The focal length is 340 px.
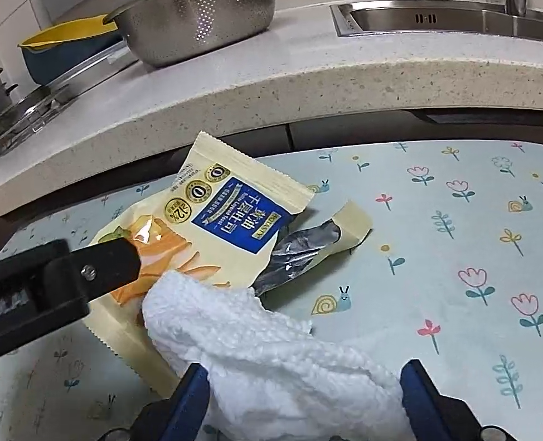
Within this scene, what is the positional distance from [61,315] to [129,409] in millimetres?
89

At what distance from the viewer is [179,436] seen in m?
0.08

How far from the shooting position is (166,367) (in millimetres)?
135

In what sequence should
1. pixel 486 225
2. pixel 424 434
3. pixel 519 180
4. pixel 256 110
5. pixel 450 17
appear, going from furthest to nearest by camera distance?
pixel 450 17 > pixel 256 110 > pixel 519 180 > pixel 486 225 > pixel 424 434

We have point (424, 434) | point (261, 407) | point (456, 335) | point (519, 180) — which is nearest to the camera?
point (424, 434)

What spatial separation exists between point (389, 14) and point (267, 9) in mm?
315

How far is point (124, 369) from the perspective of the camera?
0.17 m

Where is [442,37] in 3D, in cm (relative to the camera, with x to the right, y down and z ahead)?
(15.5, -18.5, 27.0)

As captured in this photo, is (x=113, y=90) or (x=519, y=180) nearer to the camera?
(x=519, y=180)

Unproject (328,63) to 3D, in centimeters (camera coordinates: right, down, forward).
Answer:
(4.0, -12.1, 24.2)

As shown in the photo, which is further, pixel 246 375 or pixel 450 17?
pixel 450 17

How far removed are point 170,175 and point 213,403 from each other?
0.815 ft

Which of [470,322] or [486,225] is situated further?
[486,225]

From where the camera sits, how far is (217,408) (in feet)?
0.34

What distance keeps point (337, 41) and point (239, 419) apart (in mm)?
325

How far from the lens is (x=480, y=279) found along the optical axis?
0.15m

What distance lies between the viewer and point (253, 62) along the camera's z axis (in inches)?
11.95

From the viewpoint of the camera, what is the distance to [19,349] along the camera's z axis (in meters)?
0.21

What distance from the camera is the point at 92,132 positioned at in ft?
0.97

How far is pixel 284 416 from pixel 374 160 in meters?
0.20

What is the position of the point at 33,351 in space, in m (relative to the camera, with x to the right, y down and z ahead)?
(-0.183, 0.087, 0.201)

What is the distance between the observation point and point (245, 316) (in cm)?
11.8

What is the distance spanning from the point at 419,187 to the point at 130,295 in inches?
7.16
